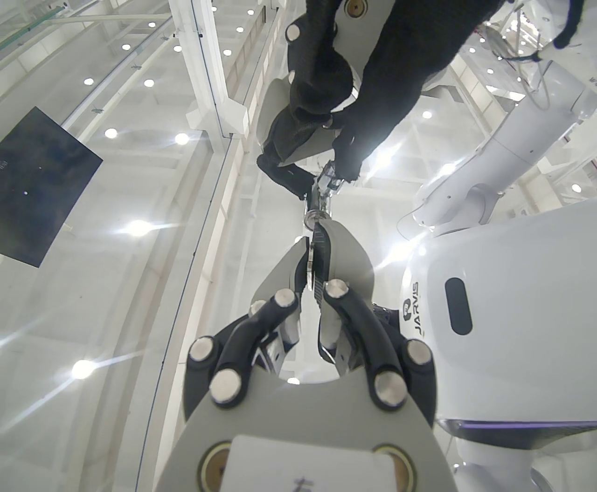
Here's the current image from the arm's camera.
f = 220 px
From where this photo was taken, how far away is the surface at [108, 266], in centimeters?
I'd estimate 287 centimeters.

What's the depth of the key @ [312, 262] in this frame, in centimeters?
I'd say 12 centimeters.

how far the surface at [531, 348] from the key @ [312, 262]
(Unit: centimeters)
25 centimeters or so.

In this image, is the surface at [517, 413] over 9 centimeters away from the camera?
yes

